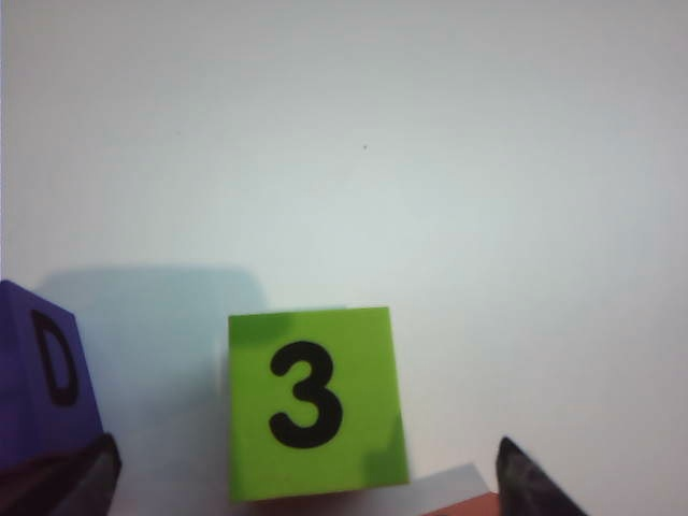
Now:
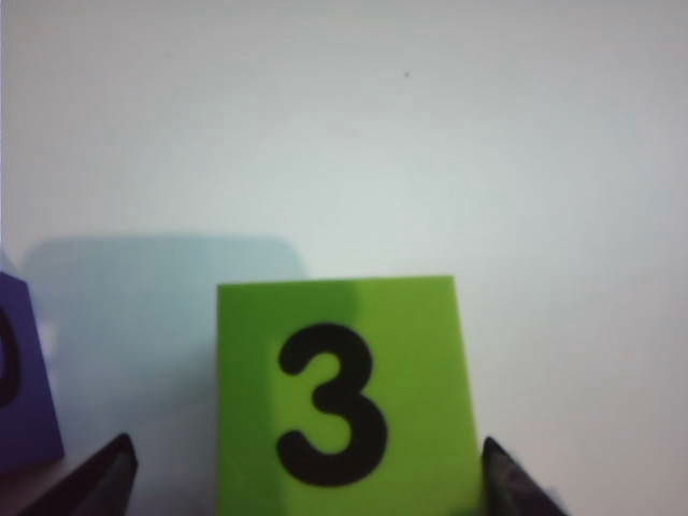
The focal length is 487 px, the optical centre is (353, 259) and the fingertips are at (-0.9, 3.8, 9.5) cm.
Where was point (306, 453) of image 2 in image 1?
[288, 427]
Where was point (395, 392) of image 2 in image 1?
[348, 388]
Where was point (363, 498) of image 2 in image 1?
[326, 456]
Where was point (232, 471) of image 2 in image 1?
[240, 439]
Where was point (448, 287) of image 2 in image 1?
[385, 315]
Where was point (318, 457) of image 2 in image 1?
[297, 429]
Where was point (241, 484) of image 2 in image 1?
[246, 447]
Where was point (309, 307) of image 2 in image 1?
[291, 331]
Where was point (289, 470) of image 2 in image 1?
[278, 438]
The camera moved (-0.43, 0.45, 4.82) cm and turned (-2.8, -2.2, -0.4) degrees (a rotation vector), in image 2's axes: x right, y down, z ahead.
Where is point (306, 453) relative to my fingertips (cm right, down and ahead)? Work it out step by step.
In image 1: (288, 427)
Lens distortion: small
Without the rotation = (288, 427) rotated by (2.8, 2.2, 0.4) degrees = (307, 400)
Shift in y = 400 - 453 = -53 px
Pixels from centre = 400 - 259 = 141 px
Depth = (focal length × move down - pixels from centre × move ahead) / shift = (487 × 0.45 - 141 × 4.82) / (-53) = (219.15 - 679.62) / (-53) = -460.47 / (-53) = 8.7 cm
Right of the camera = (x - centre x) × depth / focal length = (306 - 353) × 8.7 / 487 = -0.8 cm
Down from the camera = (y - centre y) × depth / focal length = (453 - 259) × 8.7 / 487 = 3.5 cm
From the fingertips = (right, down, depth) - fingertips = (-0.8, 3.5, 8.7) - (-0.9, 3.8, 9.5) = (0.1, -0.3, -0.8) cm
Between the fingers? yes
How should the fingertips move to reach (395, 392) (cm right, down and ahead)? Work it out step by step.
In image 1: (348, 388)
Lens distortion: small
Without the rotation = (348, 388) rotated by (2.8, 2.2, 0.4) degrees = (366, 363)
Shift in x = 366 - 395 = -29 px
Pixels from centre = 366 - 353 = 13 px
Depth = (focal length × move right - pixels from centre × move ahead) / shift = (487 × (-0.43) - 13 × 4.82) / (-29) = (-209.41 - 62.66) / (-29) = -272.07 / (-29) = 9.4 cm
Right of the camera = (x - centre x) × depth / focal length = (395 - 353) × 9.4 / 487 = 0.8 cm
Down from the camera = (y - centre y) × depth / focal length = (392 - 259) × 9.4 / 487 = 2.6 cm
From the fingertips = (right, down, depth) - fingertips = (0.8, 2.6, 9.4) - (-0.9, 3.8, 9.5) = (1.7, -1.2, -0.1) cm
Between the fingers? maybe
